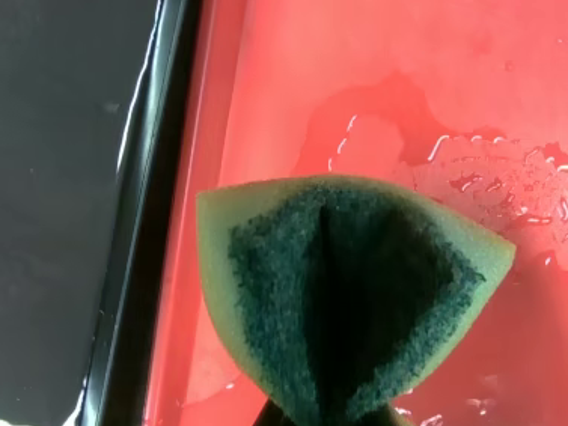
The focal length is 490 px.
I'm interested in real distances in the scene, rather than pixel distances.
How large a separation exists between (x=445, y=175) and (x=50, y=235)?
13.3 cm

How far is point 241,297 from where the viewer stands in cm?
7.3

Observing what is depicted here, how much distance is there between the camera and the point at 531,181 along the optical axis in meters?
0.185

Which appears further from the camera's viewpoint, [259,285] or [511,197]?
[511,197]

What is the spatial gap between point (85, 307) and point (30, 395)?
3.3cm

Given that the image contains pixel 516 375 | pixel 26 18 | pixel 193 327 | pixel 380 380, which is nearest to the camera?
pixel 380 380

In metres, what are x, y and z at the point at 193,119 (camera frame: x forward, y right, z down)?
(0.153, -0.027, -0.028)

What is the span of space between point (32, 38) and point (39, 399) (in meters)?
0.109

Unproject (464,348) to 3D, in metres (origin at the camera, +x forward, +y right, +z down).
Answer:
(0.191, 0.073, 0.055)

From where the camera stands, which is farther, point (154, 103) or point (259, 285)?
point (154, 103)

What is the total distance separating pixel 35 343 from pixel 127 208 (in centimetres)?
5.1

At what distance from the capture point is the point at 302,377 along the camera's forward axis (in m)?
0.070

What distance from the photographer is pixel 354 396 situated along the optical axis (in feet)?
0.229

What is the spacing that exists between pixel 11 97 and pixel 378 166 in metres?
0.113

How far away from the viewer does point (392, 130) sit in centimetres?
16.9

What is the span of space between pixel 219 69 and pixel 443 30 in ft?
0.259

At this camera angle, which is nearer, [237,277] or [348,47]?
[237,277]

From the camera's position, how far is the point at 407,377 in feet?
0.235

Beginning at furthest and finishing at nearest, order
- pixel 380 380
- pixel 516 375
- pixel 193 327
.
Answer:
pixel 516 375, pixel 193 327, pixel 380 380

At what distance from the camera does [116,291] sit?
0.158 meters

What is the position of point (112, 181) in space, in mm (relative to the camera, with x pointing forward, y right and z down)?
(153, -51, -9)

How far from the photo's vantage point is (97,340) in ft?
0.525

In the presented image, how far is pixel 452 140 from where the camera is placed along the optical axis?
174 mm
